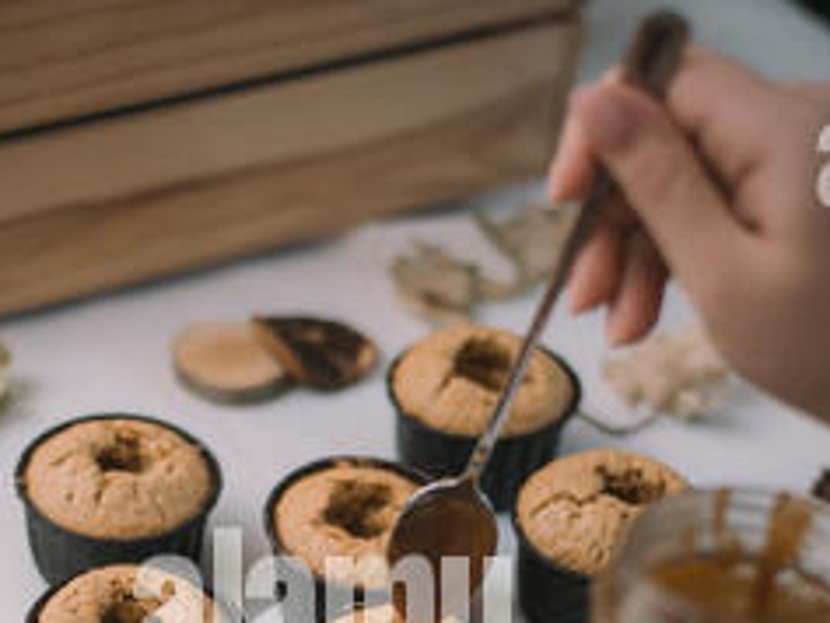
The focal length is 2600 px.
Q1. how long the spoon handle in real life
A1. 12.5 centimetres

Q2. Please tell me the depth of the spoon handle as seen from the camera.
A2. 64.2 centimetres

